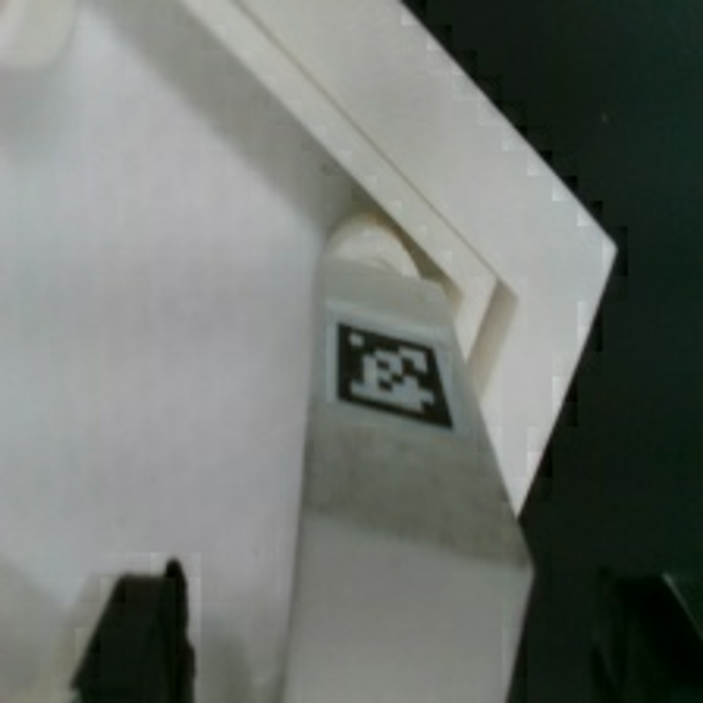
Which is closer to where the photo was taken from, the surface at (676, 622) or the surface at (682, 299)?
The surface at (676, 622)
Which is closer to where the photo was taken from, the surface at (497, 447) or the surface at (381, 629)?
The surface at (381, 629)
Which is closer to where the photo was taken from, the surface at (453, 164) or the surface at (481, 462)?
The surface at (481, 462)
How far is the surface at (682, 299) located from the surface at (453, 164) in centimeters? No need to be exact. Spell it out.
Nine centimetres
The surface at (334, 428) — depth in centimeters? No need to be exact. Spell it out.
Eight centimetres
